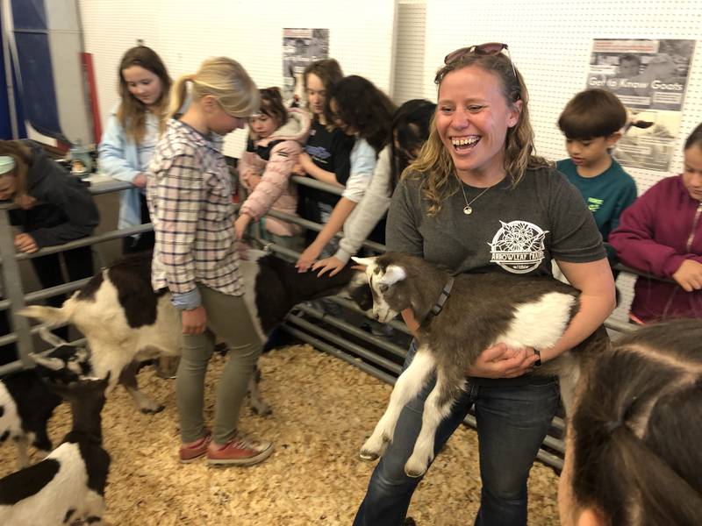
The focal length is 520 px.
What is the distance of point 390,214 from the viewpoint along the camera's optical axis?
1.68m

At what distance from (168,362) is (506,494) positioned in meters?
2.43

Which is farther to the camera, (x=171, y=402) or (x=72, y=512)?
(x=171, y=402)

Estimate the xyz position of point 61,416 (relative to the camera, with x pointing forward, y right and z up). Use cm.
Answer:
(296, -165, -88)

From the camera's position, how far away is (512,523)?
5.42 feet

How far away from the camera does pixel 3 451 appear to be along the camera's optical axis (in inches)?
105

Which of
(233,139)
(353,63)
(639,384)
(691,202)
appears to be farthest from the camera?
(233,139)

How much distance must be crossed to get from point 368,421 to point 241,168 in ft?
5.80

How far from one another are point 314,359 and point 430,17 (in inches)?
98.5

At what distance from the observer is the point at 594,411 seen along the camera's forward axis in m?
0.65

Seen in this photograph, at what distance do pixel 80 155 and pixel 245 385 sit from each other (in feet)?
11.2

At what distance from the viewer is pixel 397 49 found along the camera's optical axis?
153 inches

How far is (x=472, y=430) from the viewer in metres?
2.97

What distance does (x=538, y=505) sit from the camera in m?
2.49

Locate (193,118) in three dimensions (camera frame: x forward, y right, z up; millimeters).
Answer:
(1990, -607, 556)

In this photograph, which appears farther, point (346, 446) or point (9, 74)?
point (9, 74)

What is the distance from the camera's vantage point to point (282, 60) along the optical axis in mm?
4668

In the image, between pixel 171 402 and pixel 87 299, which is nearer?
pixel 87 299

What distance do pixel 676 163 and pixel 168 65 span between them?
5220 mm

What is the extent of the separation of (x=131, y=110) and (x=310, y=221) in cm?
130

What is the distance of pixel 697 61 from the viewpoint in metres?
2.61

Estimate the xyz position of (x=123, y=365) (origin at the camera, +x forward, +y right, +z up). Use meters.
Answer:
(2.62, -1.15, -0.52)

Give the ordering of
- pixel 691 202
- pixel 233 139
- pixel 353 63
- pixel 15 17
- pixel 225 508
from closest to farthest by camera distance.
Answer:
pixel 691 202
pixel 225 508
pixel 353 63
pixel 233 139
pixel 15 17
